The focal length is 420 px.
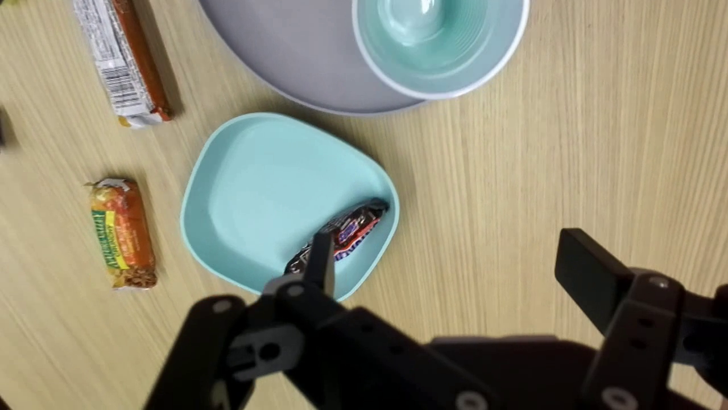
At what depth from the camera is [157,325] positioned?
1.595 ft

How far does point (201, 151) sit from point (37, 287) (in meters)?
0.29

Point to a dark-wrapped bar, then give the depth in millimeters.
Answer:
[359, 227], 385 millimeters

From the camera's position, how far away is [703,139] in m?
0.37

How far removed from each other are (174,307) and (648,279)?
0.48 meters

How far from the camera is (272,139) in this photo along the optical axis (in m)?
0.38

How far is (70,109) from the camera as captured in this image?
14.65 inches

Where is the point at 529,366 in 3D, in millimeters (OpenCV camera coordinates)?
(33, 34, 86)

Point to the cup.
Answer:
[438,56]

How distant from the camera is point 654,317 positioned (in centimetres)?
9.1

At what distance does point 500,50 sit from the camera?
0.789 feet

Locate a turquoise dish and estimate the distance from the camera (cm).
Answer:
[261,171], 39.3 cm

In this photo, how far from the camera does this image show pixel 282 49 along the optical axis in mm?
341

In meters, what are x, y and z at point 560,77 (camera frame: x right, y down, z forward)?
(0.162, -0.104, 0.350)

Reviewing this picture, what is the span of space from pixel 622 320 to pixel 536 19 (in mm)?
304

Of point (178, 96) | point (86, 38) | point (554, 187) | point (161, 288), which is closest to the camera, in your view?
point (86, 38)

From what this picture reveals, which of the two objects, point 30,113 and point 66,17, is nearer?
point 66,17

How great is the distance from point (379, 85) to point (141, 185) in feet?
0.82

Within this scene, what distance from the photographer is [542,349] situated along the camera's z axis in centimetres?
9.1

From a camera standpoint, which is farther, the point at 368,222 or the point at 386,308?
the point at 386,308
